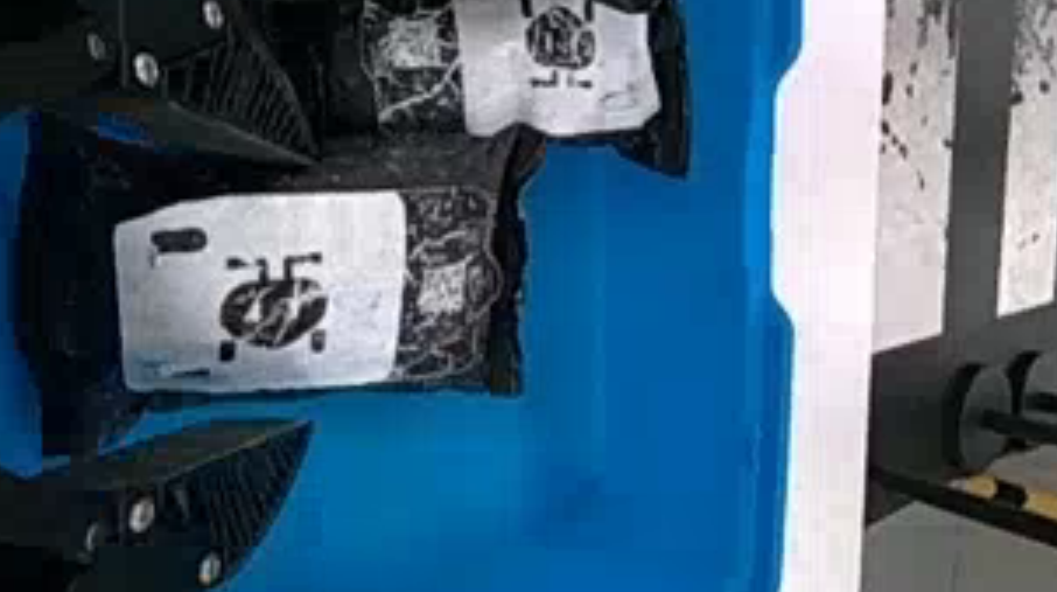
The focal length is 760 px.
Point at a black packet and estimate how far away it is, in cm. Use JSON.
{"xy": [232, 281], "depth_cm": 17.7}
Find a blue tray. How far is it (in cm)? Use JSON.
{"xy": [516, 562], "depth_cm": 28.1}
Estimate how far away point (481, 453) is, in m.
0.285
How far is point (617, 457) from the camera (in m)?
0.297
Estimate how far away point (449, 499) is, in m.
0.278
